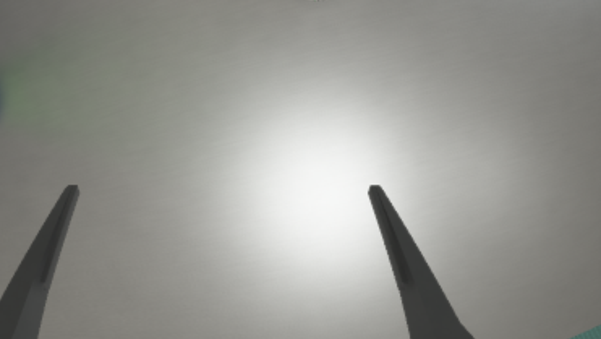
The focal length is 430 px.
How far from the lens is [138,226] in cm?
42.2

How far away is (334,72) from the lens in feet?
1.25

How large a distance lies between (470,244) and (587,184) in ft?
0.52

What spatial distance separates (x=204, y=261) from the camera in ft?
1.43

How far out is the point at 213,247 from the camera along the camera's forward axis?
1.408ft

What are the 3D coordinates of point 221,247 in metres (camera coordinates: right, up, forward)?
(-0.080, -0.080, 0.429)

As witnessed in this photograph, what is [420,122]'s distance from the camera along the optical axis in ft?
1.30

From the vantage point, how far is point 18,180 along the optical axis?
15.96 inches

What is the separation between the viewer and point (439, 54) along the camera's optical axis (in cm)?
37.8

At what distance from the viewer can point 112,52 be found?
1.211ft

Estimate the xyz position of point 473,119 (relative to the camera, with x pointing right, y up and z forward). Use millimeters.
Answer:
(171, 46, 396)

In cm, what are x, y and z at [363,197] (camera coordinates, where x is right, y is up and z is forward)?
(6.2, -2.7, 41.6)

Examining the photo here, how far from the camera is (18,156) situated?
397 millimetres
